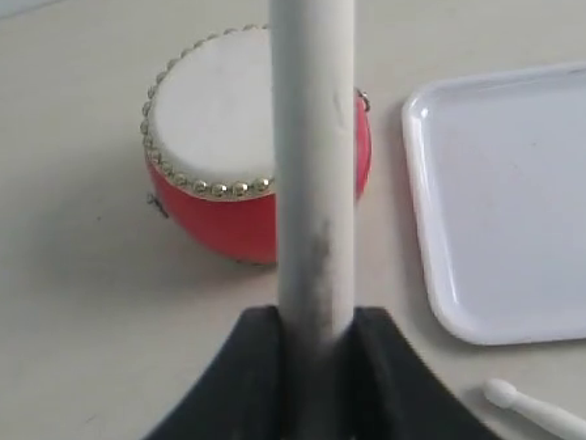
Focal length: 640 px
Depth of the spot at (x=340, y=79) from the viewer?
Roughly 9.6 cm from the viewpoint.
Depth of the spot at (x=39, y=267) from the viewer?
Roughly 46.4 cm from the viewpoint.
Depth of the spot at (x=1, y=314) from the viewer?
Roughly 45.1 cm from the viewpoint.
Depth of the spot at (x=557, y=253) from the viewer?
Roughly 40.0 cm from the viewpoint.
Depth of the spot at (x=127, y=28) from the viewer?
Roughly 56.8 cm from the viewpoint.
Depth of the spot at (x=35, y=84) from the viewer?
Roughly 55.3 cm from the viewpoint.
